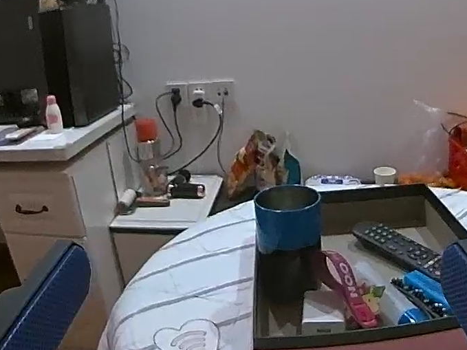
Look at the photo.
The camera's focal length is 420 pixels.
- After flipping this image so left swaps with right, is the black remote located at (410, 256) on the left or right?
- Left.
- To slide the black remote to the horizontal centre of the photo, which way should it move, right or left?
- Left.
